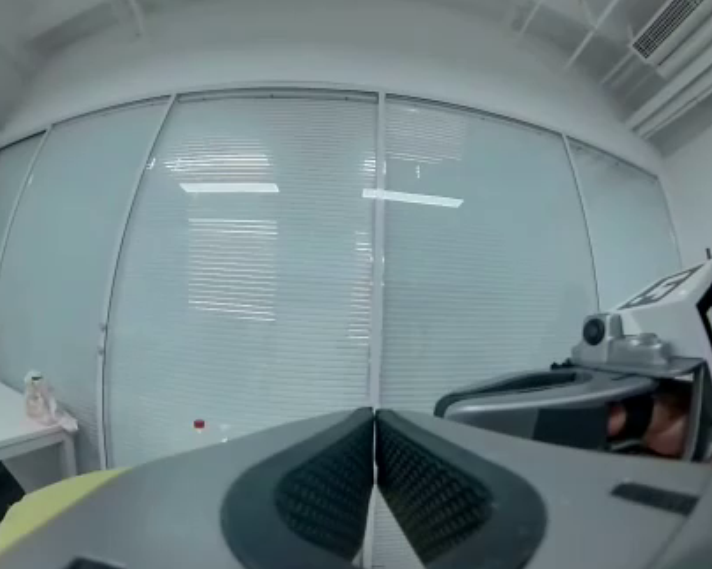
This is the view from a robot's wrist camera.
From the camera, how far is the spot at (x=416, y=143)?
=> Close to 1124 millimetres.
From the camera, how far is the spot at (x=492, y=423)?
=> Close to 103 millimetres.
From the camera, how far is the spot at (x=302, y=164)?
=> Close to 1079 millimetres.
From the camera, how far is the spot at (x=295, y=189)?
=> Close to 1054 millimetres.
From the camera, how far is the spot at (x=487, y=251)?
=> Close to 1031 millimetres.
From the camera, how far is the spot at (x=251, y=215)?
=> Close to 1024 millimetres.
